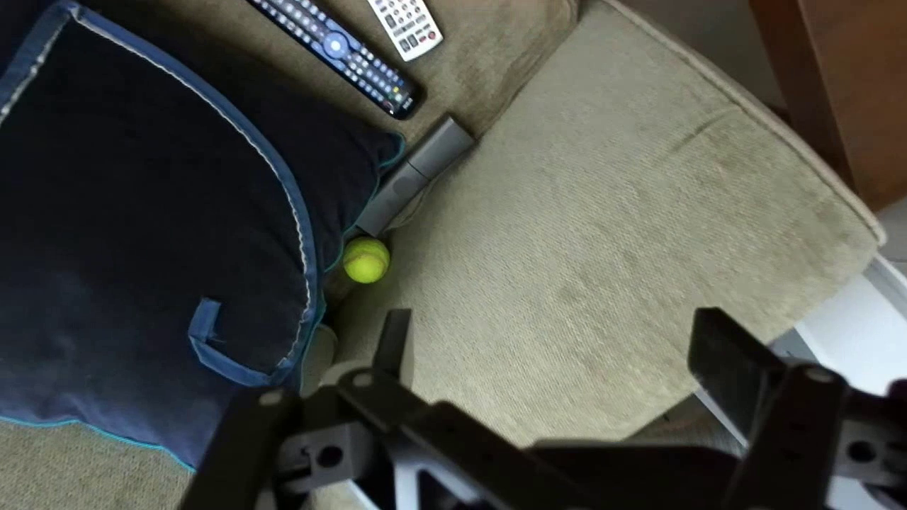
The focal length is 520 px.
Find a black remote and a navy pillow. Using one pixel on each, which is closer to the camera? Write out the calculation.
Black remote: pixel (385, 86), depth ~ 58.3 cm
Navy pillow: pixel (181, 202), depth ~ 43.6 cm
Comparison: 43.6 < 58.3
Closer to the camera: navy pillow
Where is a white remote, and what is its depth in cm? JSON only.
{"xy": [407, 22], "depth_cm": 56.0}
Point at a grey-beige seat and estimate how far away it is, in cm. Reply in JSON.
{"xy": [638, 206], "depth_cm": 45.2}
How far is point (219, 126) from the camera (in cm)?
46.8
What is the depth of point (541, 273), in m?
0.492
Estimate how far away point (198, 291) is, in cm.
44.0
